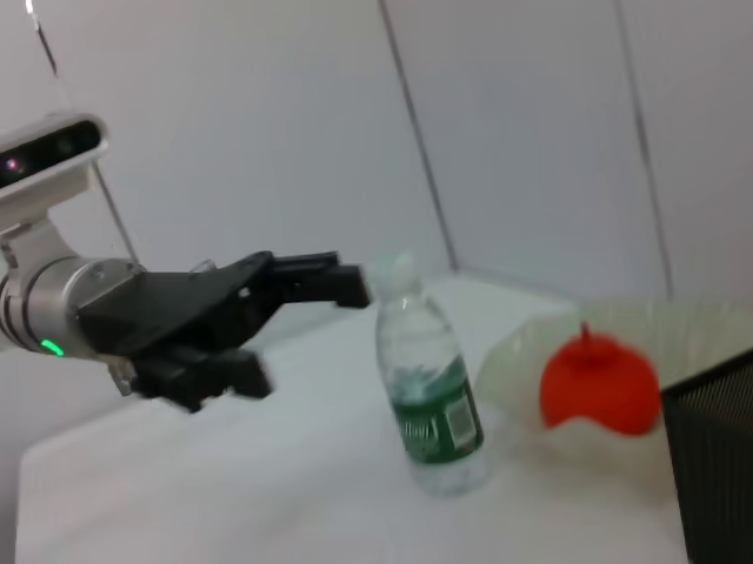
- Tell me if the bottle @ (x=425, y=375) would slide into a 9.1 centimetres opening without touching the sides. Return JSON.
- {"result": true}
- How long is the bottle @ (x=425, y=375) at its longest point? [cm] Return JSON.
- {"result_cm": 17.6}
